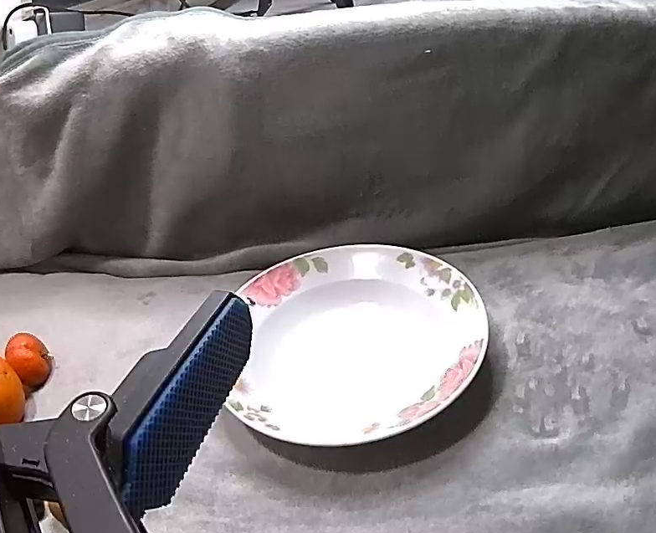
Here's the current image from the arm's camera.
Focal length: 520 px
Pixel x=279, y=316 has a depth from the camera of 14.8in.
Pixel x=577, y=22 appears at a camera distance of 12.4in.
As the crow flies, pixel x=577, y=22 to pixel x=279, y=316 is 12.2in.
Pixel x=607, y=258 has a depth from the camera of 14.5in.
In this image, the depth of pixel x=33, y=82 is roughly 15.2in.
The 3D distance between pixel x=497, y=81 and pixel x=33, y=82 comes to 15.6in.
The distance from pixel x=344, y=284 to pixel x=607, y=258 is 8.2in.
